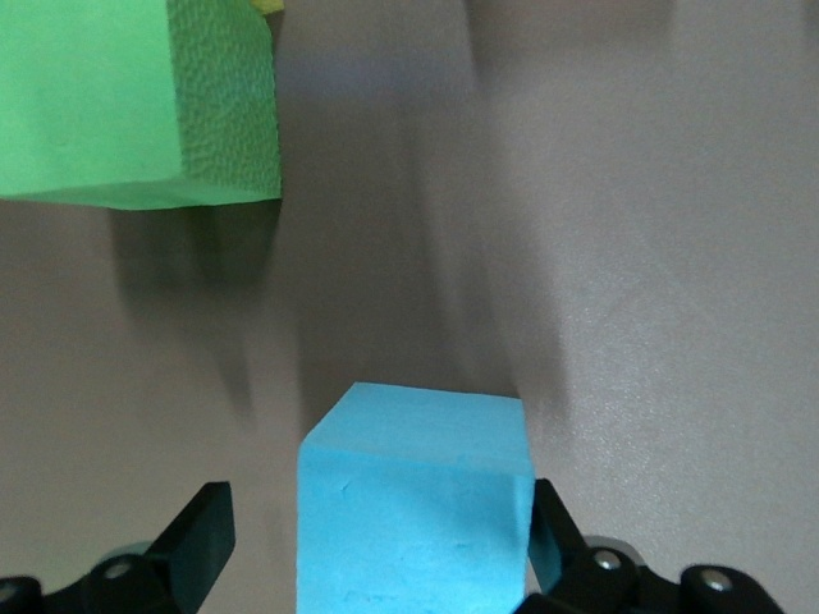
To set a cup at the far left of the pair in the image, next to which object should it go, the green block near column 137, row 105 or the light blue block near column 416, row 479? the green block
If you extend the line from the green block near column 137, row 105 through the light blue block near column 416, row 479 beyond the light blue block near column 416, row 479, does it keep heading left or right horizontally? right
